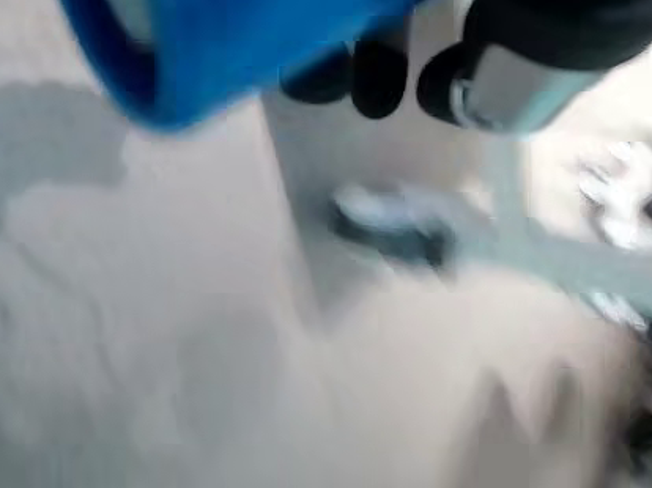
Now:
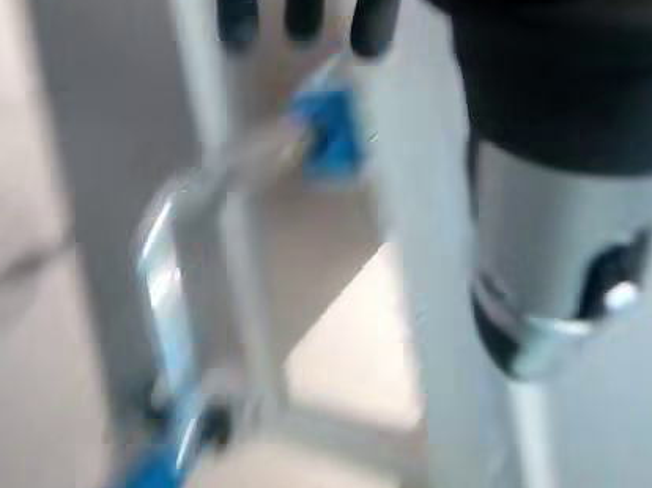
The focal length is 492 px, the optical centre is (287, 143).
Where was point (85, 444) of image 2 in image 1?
[255, 286]
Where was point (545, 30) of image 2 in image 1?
on the gripper
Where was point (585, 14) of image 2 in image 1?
on the gripper
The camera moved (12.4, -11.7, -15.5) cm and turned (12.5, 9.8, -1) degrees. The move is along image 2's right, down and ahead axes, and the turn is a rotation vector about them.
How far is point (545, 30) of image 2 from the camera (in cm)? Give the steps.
Match in image 1: it moves with the camera, so can't triangulate
Depth ≈ 8.2 cm
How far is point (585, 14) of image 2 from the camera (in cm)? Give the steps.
Match in image 1: it moves with the camera, so can't triangulate
Depth ≈ 7.1 cm
